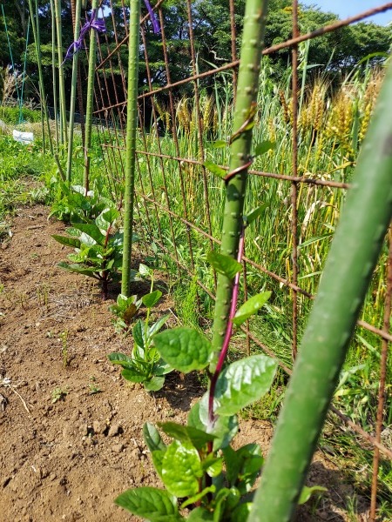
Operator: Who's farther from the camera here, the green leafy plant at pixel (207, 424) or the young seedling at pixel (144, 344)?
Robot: the young seedling
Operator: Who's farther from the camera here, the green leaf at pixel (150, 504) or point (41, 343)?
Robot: point (41, 343)
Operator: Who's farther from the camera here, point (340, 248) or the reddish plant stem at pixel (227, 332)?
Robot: the reddish plant stem at pixel (227, 332)
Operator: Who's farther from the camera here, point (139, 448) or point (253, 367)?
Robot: point (139, 448)
